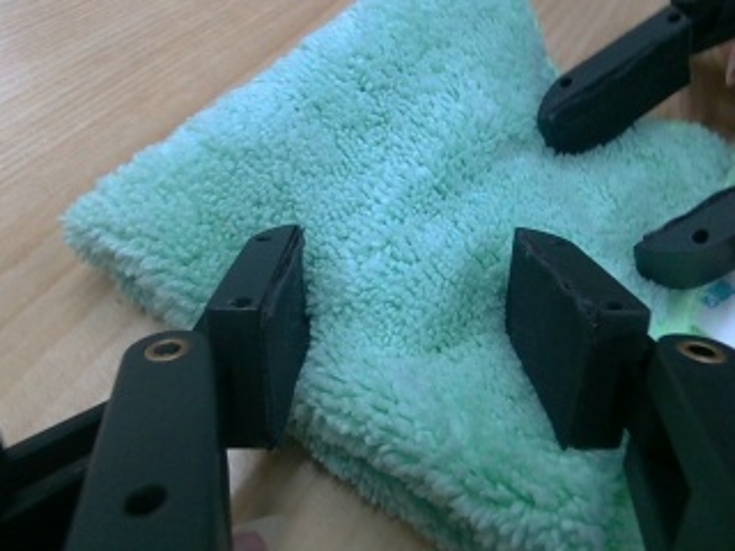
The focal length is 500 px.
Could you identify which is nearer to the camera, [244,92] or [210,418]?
[210,418]

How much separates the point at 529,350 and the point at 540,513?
27 millimetres

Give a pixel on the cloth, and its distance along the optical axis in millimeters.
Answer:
(405, 148), 109 millimeters

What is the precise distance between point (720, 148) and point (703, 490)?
11.9 centimetres

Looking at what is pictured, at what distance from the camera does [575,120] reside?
0.415 feet

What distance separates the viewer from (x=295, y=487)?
97mm

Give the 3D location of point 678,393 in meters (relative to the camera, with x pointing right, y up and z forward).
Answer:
(0.038, -0.014, 0.060)

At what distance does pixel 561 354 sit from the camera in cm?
7.7

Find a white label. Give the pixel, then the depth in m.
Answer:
[733,311], 0.114 m

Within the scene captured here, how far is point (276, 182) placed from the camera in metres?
0.101

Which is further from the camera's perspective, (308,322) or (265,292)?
(308,322)

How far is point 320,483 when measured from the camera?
98 millimetres

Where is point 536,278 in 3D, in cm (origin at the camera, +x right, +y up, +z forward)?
(2.9, -0.1, 8.6)

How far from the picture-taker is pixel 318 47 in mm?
111

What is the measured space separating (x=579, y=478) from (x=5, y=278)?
4.79 inches

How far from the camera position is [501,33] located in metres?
0.135

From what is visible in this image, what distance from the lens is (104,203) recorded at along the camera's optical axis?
9.4cm

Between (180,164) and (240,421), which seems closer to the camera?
(240,421)

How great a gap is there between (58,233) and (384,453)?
92 millimetres
